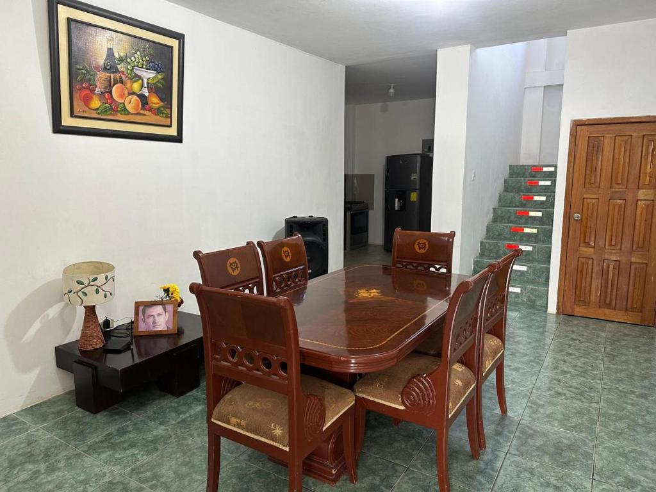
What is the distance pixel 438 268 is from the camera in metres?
3.08

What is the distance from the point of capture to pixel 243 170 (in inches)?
162

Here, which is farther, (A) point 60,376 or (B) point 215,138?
(B) point 215,138

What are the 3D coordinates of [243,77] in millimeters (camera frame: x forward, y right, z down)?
(4020, -747, -1481)

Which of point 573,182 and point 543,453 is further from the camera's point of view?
point 573,182

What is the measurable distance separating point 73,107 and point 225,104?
134 centimetres

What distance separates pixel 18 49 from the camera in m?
2.50

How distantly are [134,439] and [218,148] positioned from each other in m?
2.35

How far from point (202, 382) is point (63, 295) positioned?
3.29 ft

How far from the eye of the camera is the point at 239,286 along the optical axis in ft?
7.77

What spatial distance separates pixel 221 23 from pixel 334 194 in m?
2.28

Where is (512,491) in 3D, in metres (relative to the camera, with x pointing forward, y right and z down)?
(1.93, 0.78, 1.04)

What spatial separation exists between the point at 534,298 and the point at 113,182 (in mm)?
4080

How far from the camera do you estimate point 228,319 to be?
62.1 inches

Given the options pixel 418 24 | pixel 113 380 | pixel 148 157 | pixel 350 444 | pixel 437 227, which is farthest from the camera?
pixel 437 227

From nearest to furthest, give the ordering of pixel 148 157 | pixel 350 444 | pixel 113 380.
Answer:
pixel 350 444 → pixel 113 380 → pixel 148 157

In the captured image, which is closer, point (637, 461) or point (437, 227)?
point (637, 461)

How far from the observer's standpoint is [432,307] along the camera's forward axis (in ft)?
7.08

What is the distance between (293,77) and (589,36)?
2.74 meters

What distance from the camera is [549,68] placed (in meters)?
7.05

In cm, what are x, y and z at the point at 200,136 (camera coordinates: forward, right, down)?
(366, -102, -88)

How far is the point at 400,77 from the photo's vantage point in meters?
6.09

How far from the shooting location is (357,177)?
28.1ft
